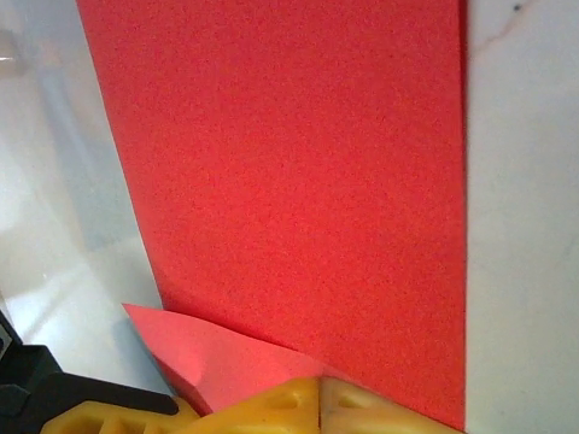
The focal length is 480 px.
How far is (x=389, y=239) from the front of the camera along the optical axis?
0.222 ft

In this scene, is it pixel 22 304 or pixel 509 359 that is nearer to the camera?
pixel 509 359

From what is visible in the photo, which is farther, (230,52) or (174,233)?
(174,233)

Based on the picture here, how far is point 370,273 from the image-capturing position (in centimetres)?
7.3

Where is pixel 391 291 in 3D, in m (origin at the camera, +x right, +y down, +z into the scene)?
(0.015, 0.011, 0.070)

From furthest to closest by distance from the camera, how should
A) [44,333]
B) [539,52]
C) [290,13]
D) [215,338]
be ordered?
[44,333] > [215,338] > [290,13] > [539,52]

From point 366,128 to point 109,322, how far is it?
18.7 cm

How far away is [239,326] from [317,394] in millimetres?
35

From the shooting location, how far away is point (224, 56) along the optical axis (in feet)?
0.278

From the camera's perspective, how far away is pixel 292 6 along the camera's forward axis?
69 mm

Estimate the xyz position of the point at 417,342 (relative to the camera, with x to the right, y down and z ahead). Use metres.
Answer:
(0.019, 0.019, 0.069)

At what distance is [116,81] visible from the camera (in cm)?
12.4

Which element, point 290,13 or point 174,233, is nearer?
point 290,13

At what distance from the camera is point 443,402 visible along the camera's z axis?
6.9cm

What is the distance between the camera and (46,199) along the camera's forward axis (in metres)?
0.239

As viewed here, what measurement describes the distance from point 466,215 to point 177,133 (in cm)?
7.0

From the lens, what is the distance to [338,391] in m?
0.082

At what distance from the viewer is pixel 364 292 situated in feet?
0.245

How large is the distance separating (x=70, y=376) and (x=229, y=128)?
95mm

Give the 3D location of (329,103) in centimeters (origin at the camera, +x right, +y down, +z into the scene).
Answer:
(0.6, -1.6, 6.9)

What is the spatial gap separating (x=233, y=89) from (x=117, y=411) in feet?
0.326

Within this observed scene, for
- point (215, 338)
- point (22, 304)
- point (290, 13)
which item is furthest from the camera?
point (22, 304)

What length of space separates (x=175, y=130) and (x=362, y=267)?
0.185 ft
